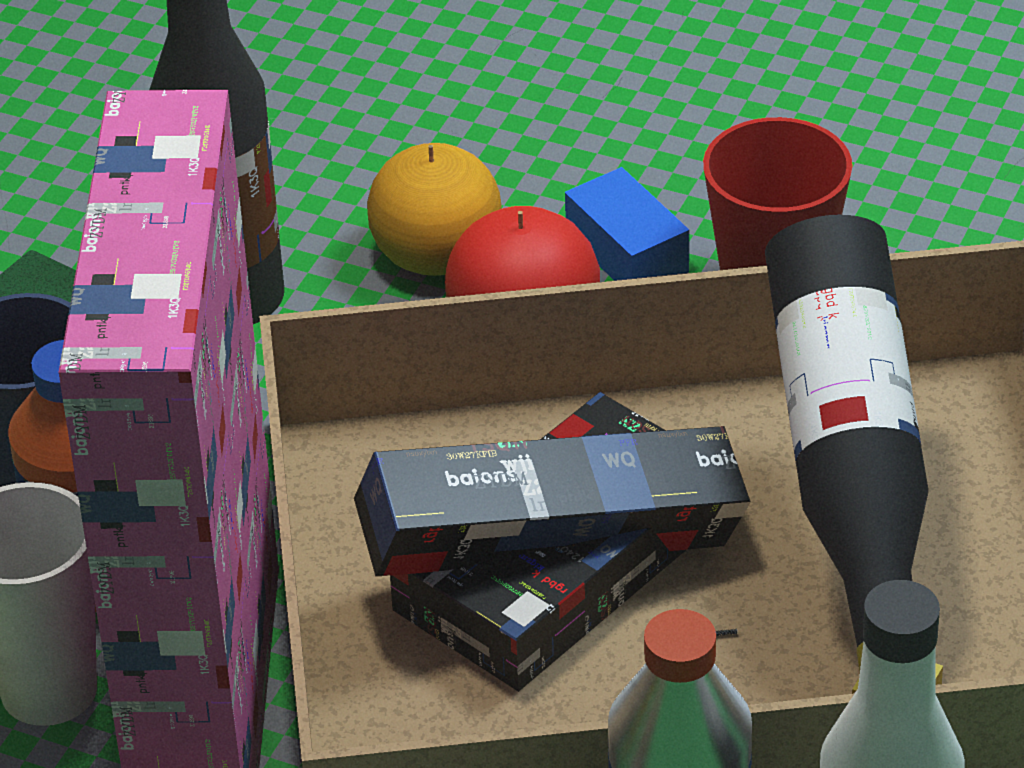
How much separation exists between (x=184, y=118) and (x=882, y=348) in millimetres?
360

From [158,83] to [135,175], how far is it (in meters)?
0.300

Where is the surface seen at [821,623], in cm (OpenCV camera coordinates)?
(15.0, 11.6, 172.6)

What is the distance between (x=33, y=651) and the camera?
165.3 centimetres

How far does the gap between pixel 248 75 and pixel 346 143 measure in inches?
8.14

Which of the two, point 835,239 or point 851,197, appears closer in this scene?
point 835,239

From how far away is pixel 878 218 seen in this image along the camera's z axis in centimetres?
195.2

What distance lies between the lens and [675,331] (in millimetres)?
1828

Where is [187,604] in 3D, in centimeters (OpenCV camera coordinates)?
(-13.9, 9.4, 152.1)

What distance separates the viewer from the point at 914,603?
1.420 m

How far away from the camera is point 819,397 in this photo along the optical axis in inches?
65.93

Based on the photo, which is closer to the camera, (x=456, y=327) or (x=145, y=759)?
(x=145, y=759)

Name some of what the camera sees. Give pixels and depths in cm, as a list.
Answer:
- cup [45, 606]: 163.2 cm

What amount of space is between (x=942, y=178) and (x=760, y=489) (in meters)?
0.272

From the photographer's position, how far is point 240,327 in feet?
5.269

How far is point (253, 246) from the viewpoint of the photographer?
1.869m

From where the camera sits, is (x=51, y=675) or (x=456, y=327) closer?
(x=51, y=675)

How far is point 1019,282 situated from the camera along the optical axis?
1.833 meters
